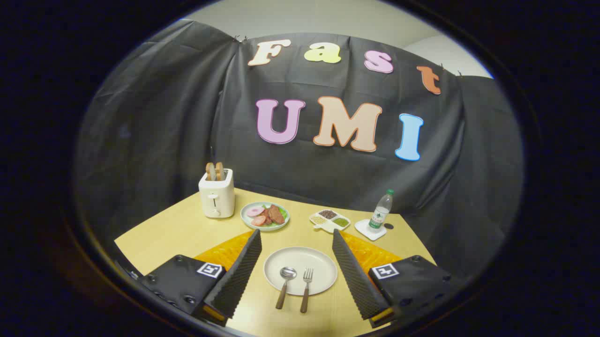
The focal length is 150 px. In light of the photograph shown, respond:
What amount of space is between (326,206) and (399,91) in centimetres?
95.6

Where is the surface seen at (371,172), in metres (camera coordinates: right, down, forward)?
(0.394, -0.012, 0.838)

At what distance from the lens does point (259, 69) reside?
72.8 centimetres

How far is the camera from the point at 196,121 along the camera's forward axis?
74.4cm

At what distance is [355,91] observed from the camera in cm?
71.6

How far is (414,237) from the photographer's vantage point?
560 mm

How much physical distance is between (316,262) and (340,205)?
1.839 ft

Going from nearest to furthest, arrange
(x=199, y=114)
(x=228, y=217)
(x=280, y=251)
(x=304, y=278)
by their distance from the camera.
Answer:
(x=304, y=278) → (x=280, y=251) → (x=228, y=217) → (x=199, y=114)

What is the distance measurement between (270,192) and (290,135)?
422mm

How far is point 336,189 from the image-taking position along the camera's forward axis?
2.918 ft

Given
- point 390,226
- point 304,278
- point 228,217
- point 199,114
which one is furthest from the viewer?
point 199,114

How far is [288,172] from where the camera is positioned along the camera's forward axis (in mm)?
897

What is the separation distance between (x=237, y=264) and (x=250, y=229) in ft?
1.590

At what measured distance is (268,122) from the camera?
2.713 feet

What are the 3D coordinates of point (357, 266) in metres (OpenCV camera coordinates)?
(0.034, 0.067, 0.077)

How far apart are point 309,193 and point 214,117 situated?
86.0cm

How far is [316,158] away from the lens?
0.856m

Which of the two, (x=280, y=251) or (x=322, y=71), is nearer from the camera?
(x=280, y=251)

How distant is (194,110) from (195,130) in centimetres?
15.6

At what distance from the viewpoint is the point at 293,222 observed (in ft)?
2.063

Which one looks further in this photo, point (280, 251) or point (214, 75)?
point (214, 75)

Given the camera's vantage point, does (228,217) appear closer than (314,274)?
No

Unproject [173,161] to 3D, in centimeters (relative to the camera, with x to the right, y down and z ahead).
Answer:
(-79.0, -9.4, 68.0)
